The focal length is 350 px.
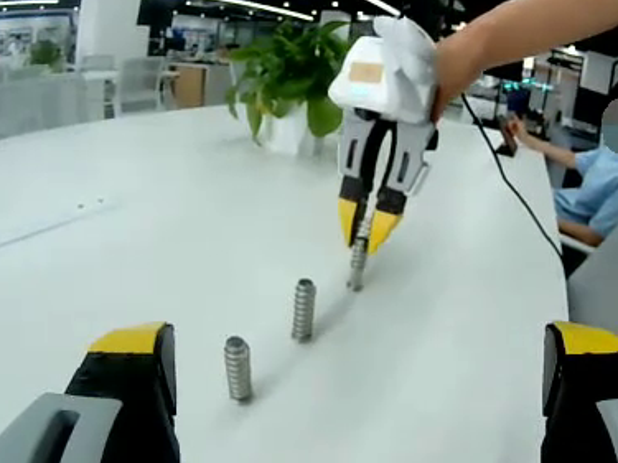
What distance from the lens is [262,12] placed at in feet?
18.096

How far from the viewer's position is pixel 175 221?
441 millimetres

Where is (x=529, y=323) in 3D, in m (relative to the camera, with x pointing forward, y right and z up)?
(0.304, 0.225, -0.106)

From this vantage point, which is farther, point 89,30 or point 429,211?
point 89,30

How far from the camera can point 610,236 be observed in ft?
1.048

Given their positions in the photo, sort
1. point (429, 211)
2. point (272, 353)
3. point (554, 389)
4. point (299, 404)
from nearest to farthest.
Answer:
point (554, 389), point (299, 404), point (272, 353), point (429, 211)

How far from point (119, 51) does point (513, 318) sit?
5.894m

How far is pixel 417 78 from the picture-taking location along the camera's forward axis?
21.5cm

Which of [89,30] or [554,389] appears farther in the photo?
[89,30]

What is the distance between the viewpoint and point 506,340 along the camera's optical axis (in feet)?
0.937

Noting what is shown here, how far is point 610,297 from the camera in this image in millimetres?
274

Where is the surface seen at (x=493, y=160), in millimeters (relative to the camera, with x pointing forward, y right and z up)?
(965, 575, 210)

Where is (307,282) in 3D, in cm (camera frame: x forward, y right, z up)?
(26.3, -0.2, -3.9)

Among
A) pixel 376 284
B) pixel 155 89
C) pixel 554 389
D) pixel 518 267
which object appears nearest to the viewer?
pixel 554 389

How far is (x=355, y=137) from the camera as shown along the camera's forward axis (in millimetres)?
304

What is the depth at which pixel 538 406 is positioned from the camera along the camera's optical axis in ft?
0.694

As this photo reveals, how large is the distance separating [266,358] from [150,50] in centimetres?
597.1

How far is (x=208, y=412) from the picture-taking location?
0.211 m

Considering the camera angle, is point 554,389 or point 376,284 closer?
point 554,389

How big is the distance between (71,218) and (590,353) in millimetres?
525

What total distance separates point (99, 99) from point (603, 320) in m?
3.095

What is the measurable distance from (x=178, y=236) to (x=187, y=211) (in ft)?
0.231

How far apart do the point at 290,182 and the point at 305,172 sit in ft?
0.227
